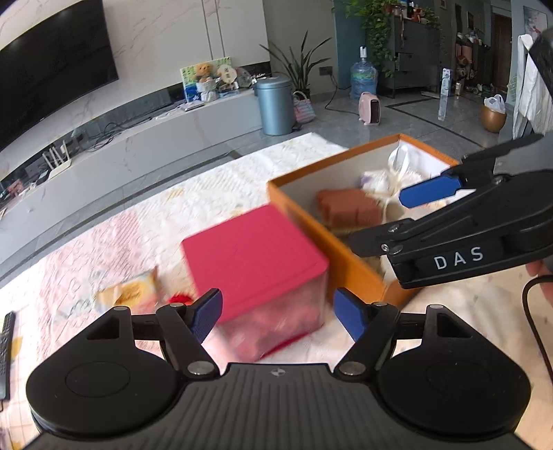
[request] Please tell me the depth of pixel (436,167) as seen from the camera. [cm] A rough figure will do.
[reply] 36 cm.
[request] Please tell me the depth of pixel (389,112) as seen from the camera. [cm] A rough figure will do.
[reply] 190 cm.
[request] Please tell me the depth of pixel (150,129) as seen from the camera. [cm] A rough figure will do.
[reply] 136 cm.
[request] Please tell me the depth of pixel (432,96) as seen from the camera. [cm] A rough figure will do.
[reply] 233 cm.
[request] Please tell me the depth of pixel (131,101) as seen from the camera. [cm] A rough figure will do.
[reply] 138 cm.
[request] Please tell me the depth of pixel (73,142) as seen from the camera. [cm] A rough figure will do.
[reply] 125 cm.
